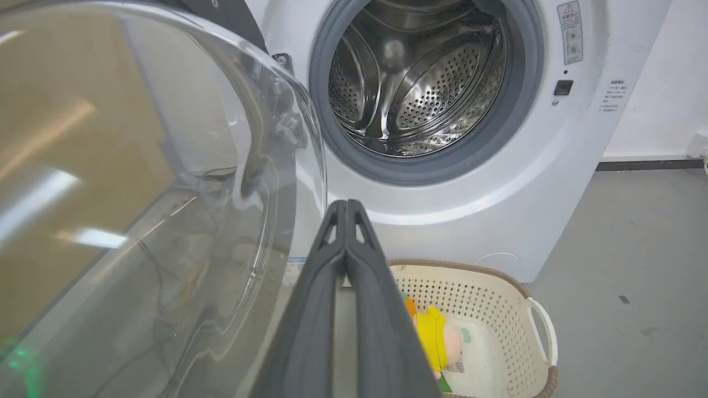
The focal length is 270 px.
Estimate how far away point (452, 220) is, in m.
0.53
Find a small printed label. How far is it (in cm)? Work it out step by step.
Pixel: (615, 93)
Opposite edges: (608, 112), (621, 80)
Apparent size = sqrt((621 - 608)^2 + (112 - 80)^2) = 35 px
True size: about 4.6 cm
Distance from the camera = focal length * true size / apparent size = 270 * 4.6 / 35 = 35.5 cm
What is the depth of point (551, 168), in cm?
45.3
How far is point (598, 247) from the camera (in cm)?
74.7
